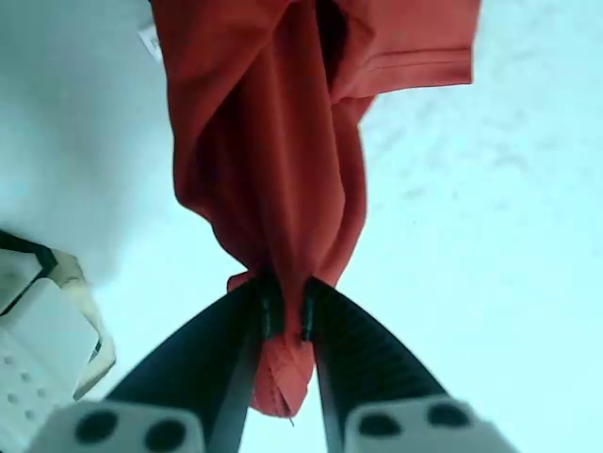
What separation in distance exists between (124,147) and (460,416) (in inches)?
7.35

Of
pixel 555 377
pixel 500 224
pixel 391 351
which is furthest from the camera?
pixel 555 377

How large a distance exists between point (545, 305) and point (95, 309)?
0.280 meters

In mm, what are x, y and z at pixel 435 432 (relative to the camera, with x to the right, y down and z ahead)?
(21, 34, 71)

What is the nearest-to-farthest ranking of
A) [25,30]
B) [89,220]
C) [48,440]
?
[48,440] < [25,30] < [89,220]

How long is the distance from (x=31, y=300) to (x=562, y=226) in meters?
0.299

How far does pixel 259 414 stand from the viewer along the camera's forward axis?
27.6 cm

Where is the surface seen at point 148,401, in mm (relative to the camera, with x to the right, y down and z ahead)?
(-31, 33, 81)

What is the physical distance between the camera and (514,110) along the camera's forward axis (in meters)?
0.232

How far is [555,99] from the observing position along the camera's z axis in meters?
0.234

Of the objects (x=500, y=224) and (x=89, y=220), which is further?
(x=500, y=224)

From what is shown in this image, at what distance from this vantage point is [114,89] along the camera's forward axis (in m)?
0.195

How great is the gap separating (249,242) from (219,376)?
0.187 ft

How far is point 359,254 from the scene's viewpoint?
0.810 feet

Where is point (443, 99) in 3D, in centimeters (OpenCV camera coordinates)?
(6.9, -6.6, 22.3)

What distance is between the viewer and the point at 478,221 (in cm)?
25.4

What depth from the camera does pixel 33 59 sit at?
0.605 ft

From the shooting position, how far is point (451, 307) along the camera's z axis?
0.899 ft

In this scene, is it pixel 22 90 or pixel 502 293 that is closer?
pixel 22 90

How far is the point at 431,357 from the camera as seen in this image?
0.286 m

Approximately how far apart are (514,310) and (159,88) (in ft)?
0.831

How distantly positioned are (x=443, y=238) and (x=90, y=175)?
0.194 m

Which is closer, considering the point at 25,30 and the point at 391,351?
the point at 391,351
